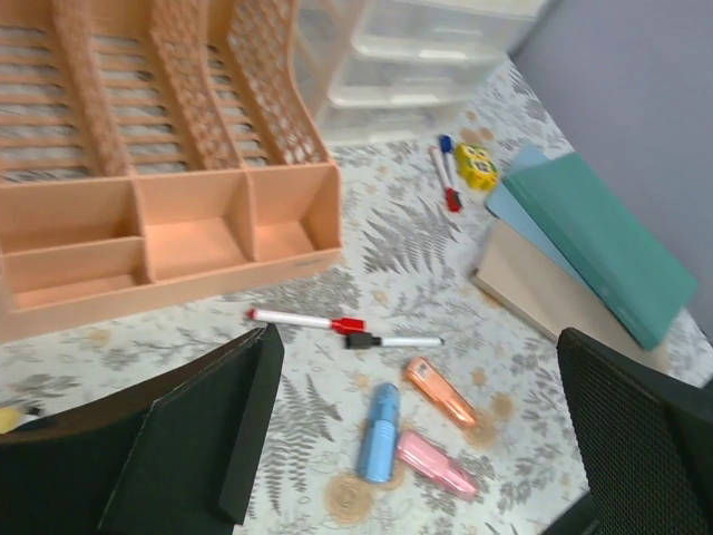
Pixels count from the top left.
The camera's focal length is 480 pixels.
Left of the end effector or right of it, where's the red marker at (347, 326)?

left

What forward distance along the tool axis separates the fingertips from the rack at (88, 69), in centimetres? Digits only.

31.3

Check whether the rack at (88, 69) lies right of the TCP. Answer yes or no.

No

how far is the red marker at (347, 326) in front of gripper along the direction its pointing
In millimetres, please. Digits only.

164

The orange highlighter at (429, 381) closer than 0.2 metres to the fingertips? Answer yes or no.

No

